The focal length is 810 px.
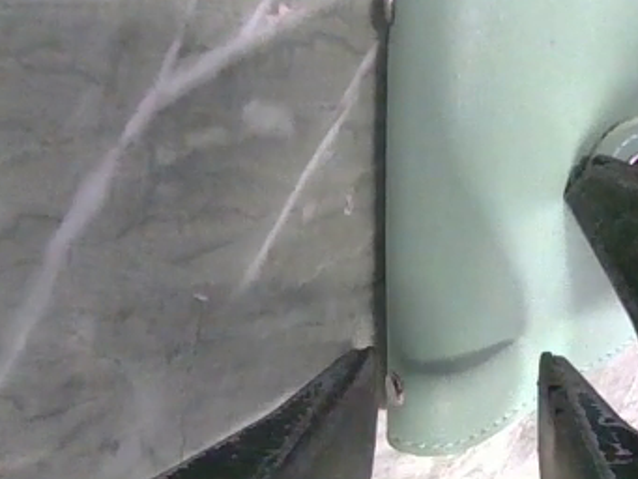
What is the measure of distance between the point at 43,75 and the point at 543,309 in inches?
3.90

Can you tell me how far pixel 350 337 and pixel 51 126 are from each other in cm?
6.9

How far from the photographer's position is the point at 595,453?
8.8 centimetres

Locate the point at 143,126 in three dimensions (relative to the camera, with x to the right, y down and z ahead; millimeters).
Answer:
(-23, -15, 118)

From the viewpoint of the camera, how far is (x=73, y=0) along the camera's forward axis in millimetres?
107

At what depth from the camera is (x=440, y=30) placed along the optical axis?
0.406 ft

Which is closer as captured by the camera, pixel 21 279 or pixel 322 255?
pixel 21 279

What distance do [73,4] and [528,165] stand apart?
0.244ft

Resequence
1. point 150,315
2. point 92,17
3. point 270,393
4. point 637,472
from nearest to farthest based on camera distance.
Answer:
point 637,472 → point 92,17 → point 150,315 → point 270,393

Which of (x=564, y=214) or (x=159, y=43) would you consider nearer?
(x=159, y=43)

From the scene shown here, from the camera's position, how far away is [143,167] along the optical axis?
12.1 centimetres

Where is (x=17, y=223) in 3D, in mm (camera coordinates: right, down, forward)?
(-38, -2, 116)

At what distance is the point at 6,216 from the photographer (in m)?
0.114

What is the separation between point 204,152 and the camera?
125 mm

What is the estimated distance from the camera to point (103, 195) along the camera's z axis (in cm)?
12.0

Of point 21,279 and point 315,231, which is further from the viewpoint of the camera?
point 315,231

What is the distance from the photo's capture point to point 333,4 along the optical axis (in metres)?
0.125

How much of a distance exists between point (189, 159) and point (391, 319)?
52mm

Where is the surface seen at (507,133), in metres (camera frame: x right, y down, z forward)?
(0.032, -0.018, 0.134)

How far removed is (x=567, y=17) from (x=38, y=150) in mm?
81

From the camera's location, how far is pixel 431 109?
0.427 feet

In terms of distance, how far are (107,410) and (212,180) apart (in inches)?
1.59

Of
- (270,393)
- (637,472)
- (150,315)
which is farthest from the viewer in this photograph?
(270,393)
